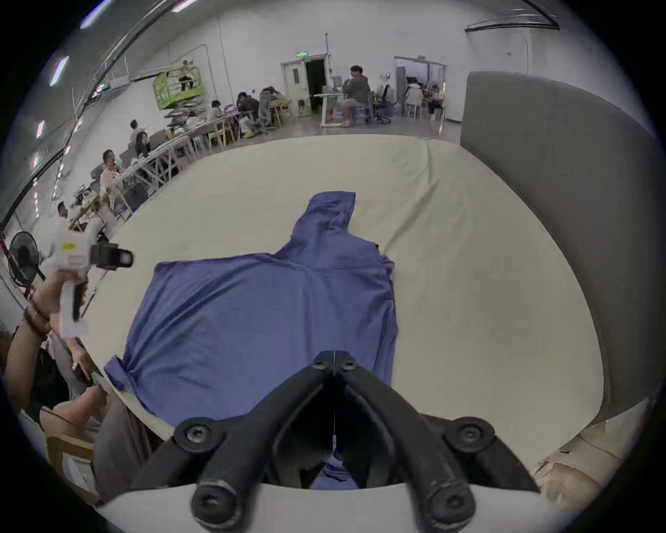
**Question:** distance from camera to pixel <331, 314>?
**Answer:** Around 28.3 cm

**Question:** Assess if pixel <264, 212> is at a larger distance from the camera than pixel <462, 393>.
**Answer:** Yes

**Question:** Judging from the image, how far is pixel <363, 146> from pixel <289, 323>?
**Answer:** Around 88.4 cm

